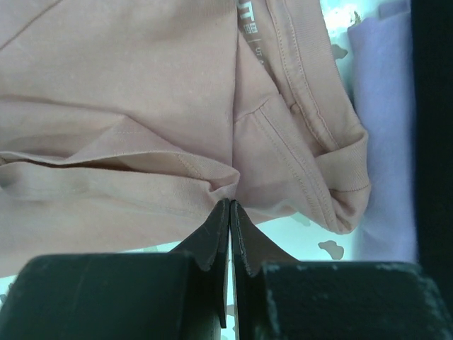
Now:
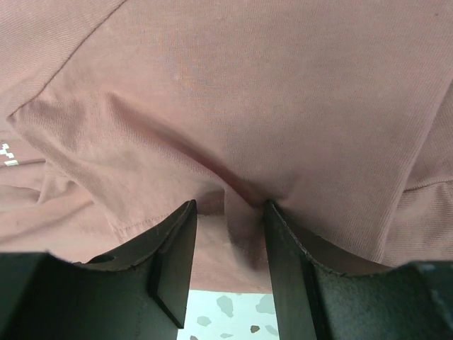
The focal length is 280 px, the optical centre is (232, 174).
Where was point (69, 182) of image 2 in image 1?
out of view
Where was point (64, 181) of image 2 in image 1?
out of view
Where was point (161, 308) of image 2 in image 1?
on the gripper
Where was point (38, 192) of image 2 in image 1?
out of view
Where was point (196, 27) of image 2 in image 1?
out of view
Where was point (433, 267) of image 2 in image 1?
on the gripper
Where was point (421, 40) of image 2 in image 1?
out of view
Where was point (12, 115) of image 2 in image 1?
out of view
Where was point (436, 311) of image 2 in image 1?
on the gripper
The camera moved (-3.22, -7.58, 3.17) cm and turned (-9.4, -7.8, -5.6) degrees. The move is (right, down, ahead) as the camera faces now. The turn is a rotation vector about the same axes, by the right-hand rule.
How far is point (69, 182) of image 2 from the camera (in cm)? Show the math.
Same point in image 1: out of view, so can't triangulate
Depth ≈ 17.8 cm
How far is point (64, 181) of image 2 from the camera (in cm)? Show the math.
Same point in image 1: out of view, so can't triangulate
Depth ≈ 17.7 cm
